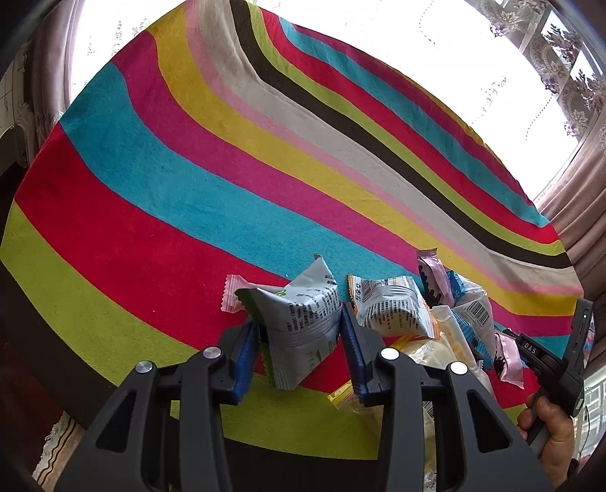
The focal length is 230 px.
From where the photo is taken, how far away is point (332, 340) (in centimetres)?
11.5

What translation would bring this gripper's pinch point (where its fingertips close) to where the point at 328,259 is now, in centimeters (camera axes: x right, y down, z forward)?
(2.0, -2.9, 5.6)

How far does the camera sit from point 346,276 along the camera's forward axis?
18.4 centimetres

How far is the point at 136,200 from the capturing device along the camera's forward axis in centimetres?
14.2

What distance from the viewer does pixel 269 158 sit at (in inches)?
8.76

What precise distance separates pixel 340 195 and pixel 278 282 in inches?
5.03

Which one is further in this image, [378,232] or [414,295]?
[378,232]

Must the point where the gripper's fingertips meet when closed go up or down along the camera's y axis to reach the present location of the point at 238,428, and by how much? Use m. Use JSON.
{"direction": "down", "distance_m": 0.059}

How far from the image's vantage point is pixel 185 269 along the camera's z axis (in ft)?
0.44

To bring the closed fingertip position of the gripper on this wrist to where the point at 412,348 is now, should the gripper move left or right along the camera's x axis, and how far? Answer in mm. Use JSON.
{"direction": "right", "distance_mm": 67}

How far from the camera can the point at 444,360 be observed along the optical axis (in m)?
0.12

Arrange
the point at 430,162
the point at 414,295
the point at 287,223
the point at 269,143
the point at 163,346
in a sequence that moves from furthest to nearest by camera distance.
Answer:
the point at 430,162, the point at 269,143, the point at 287,223, the point at 414,295, the point at 163,346

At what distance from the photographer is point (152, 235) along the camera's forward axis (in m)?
0.14

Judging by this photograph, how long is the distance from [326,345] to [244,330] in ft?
0.14

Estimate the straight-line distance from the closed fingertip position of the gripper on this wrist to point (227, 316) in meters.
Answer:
0.04

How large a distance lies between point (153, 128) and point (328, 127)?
8.71 inches

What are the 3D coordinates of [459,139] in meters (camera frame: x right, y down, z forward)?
(0.354, -0.255, 0.396)

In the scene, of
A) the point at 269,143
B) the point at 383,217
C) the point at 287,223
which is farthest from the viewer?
the point at 383,217

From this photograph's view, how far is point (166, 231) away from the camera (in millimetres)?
143

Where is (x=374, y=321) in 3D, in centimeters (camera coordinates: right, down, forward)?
(4.6, 4.5, 14.2)

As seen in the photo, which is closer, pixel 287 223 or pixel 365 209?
pixel 287 223

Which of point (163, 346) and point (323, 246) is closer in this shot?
point (163, 346)

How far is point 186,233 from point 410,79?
519 millimetres

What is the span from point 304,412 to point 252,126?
266 millimetres

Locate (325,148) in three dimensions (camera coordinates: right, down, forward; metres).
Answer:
(0.027, -0.128, 0.268)

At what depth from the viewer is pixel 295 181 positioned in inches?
8.75

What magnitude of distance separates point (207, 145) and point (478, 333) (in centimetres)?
30.8
